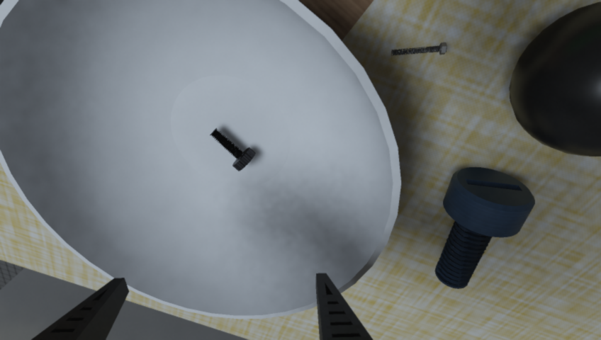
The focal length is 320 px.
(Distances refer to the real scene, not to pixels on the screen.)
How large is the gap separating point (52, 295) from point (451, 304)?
0.401 metres

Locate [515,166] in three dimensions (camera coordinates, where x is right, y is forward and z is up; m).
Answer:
(0.117, 0.173, 0.002)

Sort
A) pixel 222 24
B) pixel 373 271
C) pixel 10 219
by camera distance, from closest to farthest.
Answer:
pixel 222 24 < pixel 373 271 < pixel 10 219

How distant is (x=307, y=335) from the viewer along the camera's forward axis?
0.284 m

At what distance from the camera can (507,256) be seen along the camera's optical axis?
206 millimetres

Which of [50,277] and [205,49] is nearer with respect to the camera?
[205,49]

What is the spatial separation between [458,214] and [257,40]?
0.422 feet

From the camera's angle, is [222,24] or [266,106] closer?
[222,24]

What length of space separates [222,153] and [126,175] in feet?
0.194

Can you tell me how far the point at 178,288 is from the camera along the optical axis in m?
0.190

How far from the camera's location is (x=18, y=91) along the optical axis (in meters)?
0.136

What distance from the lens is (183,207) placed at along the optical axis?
0.205 meters

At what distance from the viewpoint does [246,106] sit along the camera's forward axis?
0.566ft

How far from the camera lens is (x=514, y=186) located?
16.1 cm

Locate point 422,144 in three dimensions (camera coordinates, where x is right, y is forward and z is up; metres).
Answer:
(0.067, 0.174, 0.014)

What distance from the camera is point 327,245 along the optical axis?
0.177m

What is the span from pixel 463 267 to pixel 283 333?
0.179 metres
